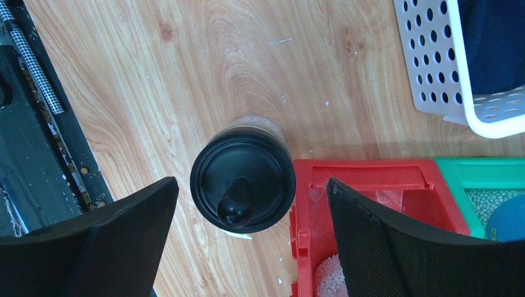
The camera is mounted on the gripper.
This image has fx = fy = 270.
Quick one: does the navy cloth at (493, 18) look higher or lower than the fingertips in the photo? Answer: higher
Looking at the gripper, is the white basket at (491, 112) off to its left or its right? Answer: right
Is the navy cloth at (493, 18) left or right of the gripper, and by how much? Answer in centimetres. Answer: right: 17 centimetres
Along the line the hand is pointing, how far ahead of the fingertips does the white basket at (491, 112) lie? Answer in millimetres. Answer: 58 millimetres
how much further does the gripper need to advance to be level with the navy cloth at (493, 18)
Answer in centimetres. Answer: 11 centimetres
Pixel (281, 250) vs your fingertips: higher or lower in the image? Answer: lower
